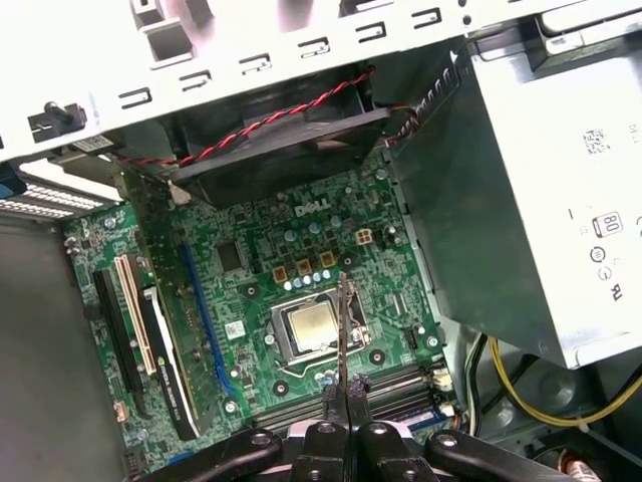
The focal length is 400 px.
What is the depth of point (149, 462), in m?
0.284
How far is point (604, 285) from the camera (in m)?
0.161
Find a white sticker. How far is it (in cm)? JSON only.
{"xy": [235, 328], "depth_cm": 29.3}
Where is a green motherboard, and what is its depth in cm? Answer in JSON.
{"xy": [244, 270], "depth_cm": 29.5}
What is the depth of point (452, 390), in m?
0.281
